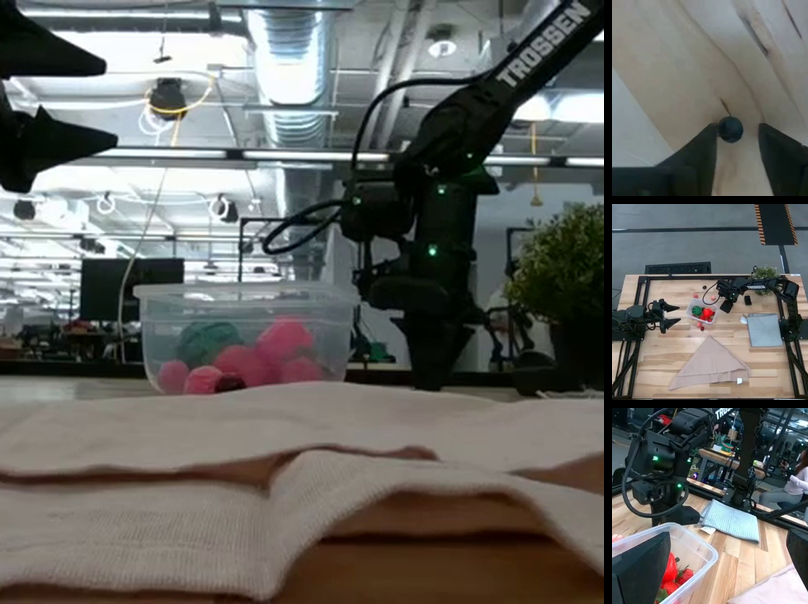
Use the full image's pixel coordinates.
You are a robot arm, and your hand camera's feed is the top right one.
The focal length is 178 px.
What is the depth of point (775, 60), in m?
0.097
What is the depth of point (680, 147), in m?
0.111
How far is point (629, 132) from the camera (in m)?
0.110
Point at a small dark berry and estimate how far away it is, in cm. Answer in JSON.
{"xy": [731, 129], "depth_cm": 10.0}
